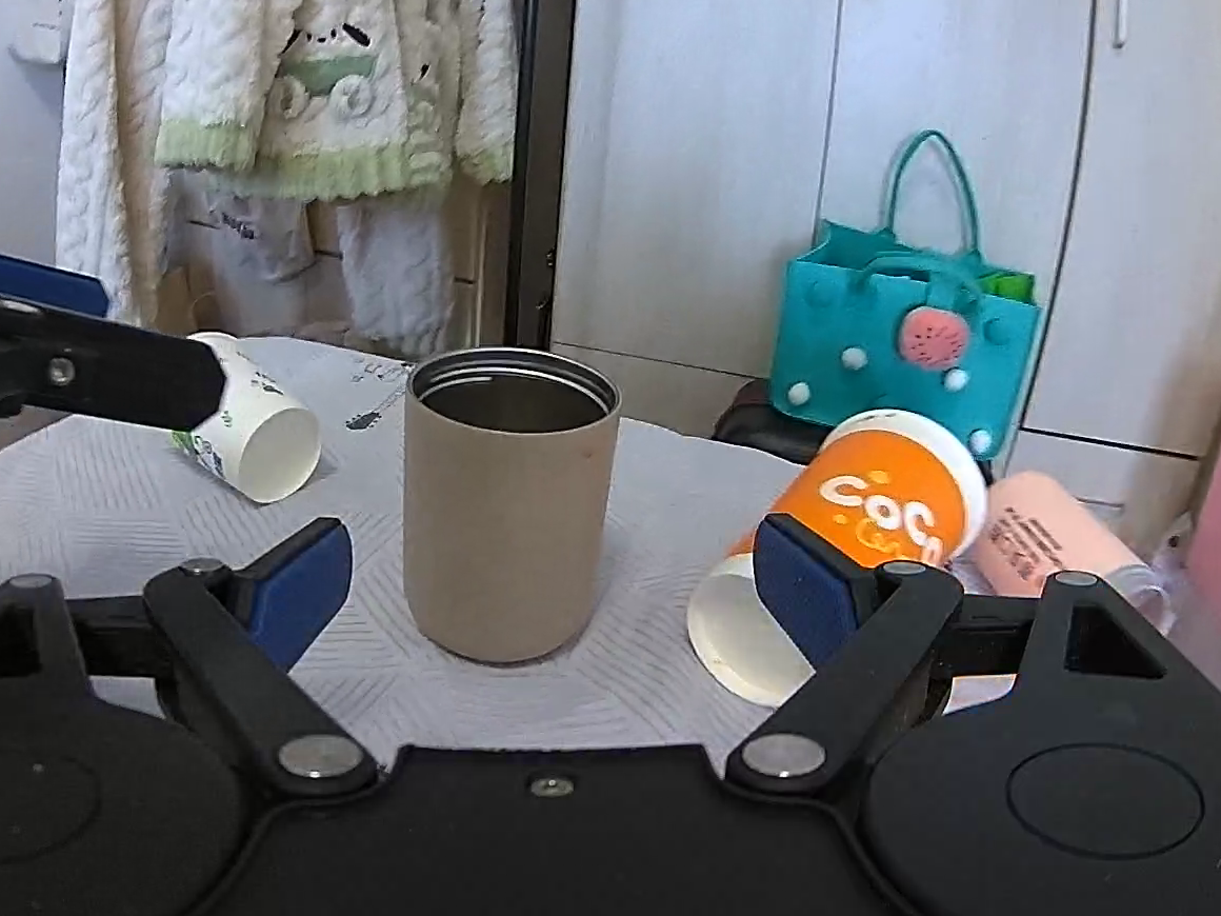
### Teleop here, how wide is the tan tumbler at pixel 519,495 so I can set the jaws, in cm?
6.9 centimeters.

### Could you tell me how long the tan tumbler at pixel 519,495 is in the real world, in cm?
11.8 centimeters.

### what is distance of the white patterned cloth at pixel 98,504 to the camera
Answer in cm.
33.8 centimeters.

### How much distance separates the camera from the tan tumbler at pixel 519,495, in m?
0.246 meters.

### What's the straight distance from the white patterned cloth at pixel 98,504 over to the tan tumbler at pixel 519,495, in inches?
9.2 inches.

